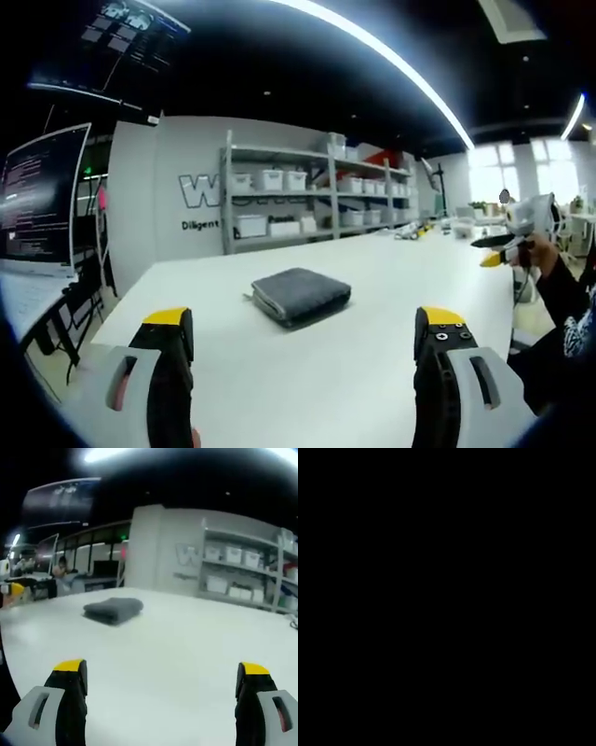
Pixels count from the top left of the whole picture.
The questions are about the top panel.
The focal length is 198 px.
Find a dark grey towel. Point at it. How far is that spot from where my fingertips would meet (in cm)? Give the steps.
Where the fingertips would meet: pixel (298, 299), depth: about 12.4 cm
Dark grey towel: pixel (300, 294), depth: about 37.1 cm
Ahead = object depth - fingertip depth = 37.1 - 12.4 = 24.7 cm
Right of the fingertips: about 0.0 cm
Down from the fingertips: about 8.9 cm
Straight-line distance = sqrt(ahead^2 + right^2 + down^2) = sqrt(24.7^2 + 0.0^2 + 8.9^2) = 26.3 cm
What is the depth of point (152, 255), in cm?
193.4
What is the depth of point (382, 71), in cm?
195.4
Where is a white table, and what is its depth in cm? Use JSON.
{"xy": [373, 271], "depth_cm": 61.0}
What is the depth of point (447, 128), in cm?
336.0
